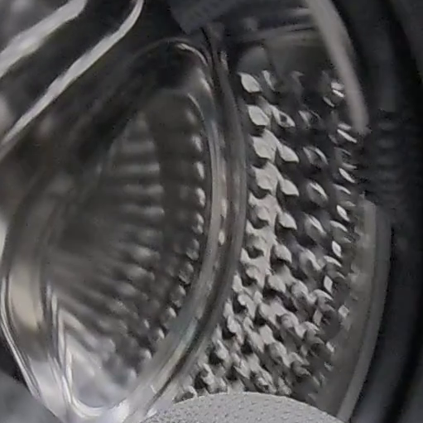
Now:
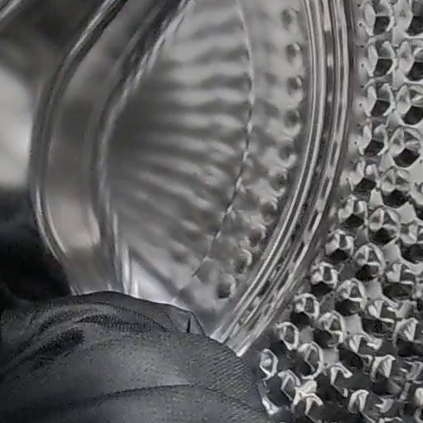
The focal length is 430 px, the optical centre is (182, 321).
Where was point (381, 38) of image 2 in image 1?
[267, 168]
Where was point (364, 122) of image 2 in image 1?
[253, 230]
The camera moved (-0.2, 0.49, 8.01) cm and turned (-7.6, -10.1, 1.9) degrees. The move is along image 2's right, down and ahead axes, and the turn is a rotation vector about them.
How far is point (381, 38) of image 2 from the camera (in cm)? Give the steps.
Match in image 1: (267, 168)
Lens distortion: too large to triangulate
Depth ≈ 22.7 cm
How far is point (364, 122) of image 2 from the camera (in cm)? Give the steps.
Match in image 1: (253, 230)
Lens distortion: too large to triangulate
Depth ≈ 26.9 cm
